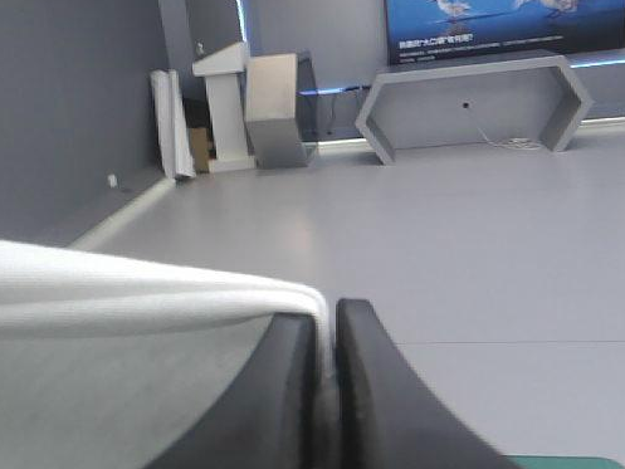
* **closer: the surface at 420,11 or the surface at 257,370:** The surface at 257,370.
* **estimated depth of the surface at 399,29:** 6.9 feet.
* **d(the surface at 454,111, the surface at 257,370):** 7.3 feet.
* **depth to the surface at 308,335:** 0.3 feet.
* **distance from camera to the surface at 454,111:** 7.2 feet.
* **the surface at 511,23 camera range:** 6.8 feet.
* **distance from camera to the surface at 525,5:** 6.7 feet.
